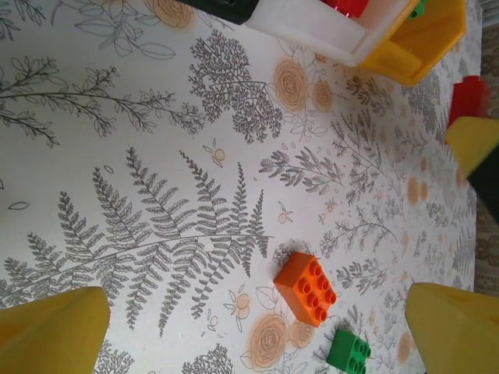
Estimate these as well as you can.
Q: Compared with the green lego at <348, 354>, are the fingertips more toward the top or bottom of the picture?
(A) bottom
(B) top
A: B
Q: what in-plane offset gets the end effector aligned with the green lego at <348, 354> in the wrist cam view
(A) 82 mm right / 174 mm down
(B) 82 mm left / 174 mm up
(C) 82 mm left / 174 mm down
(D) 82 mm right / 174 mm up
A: A
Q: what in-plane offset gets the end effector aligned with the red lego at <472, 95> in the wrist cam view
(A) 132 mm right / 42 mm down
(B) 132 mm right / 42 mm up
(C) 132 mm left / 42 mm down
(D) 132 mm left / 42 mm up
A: B
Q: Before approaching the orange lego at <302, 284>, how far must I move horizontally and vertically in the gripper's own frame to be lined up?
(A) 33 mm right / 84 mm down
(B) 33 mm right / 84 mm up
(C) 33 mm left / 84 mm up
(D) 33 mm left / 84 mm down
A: A
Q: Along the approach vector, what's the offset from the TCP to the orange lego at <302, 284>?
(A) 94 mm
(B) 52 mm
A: A
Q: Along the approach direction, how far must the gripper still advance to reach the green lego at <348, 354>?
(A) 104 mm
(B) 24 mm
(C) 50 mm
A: A
